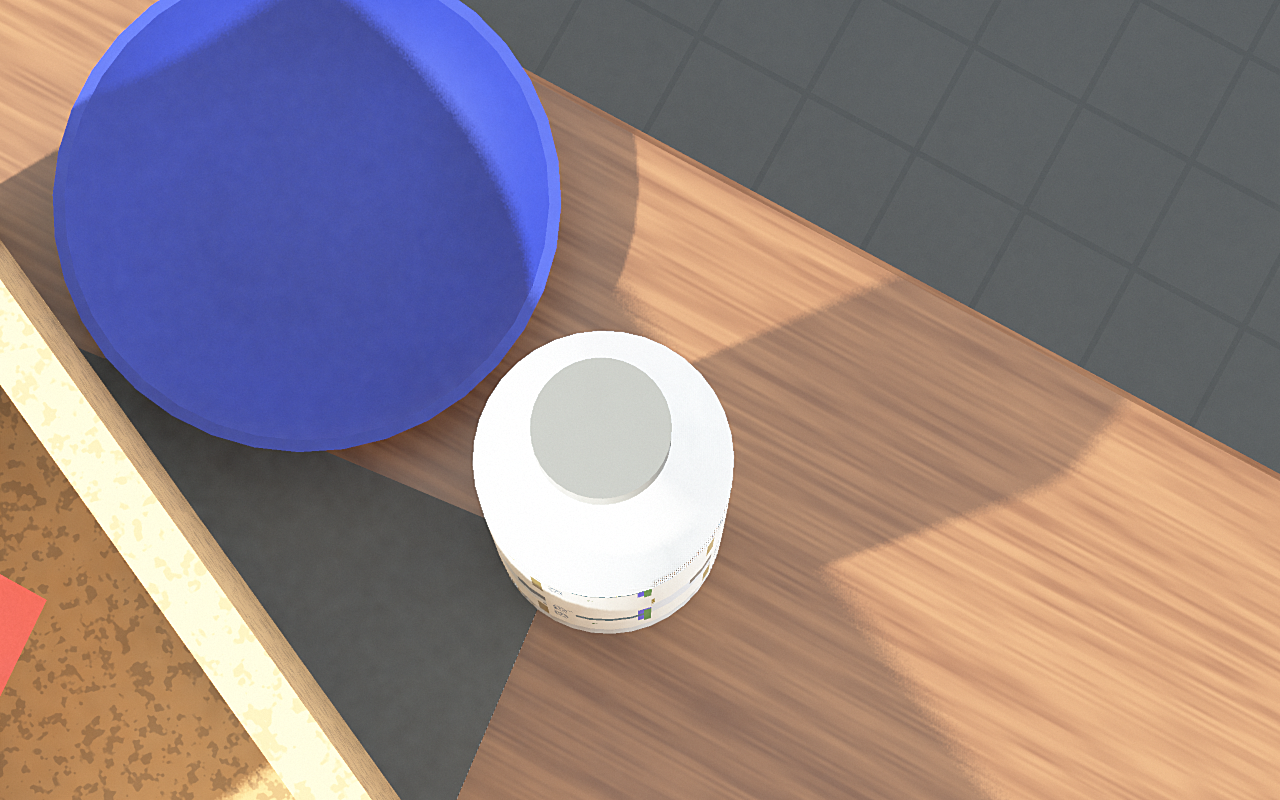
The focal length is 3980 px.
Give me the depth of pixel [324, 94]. 1.032 metres
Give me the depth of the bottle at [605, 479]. 0.835 metres
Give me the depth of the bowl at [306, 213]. 1.028 metres
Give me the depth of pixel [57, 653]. 1.014 metres
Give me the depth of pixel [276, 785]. 1.010 metres
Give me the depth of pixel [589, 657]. 1.018 metres
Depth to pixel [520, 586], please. 0.987 metres
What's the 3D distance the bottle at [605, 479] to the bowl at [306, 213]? 0.219 metres
